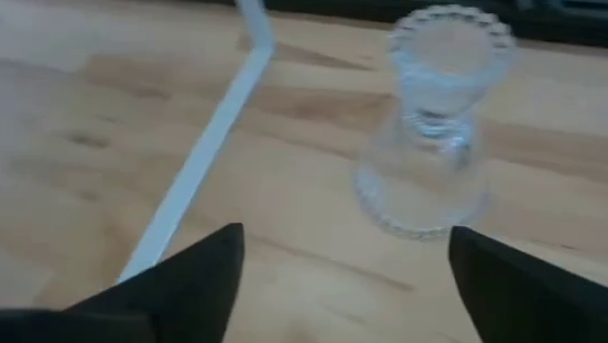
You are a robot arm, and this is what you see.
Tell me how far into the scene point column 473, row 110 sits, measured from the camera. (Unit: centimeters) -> 20.8 cm.
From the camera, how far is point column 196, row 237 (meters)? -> 0.196 m.
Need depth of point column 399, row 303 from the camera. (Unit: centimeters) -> 15.7 cm.
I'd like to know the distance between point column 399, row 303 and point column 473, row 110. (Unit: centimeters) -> 12.1 cm.
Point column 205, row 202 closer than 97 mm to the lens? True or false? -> False.
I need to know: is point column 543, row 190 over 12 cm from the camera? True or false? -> True.
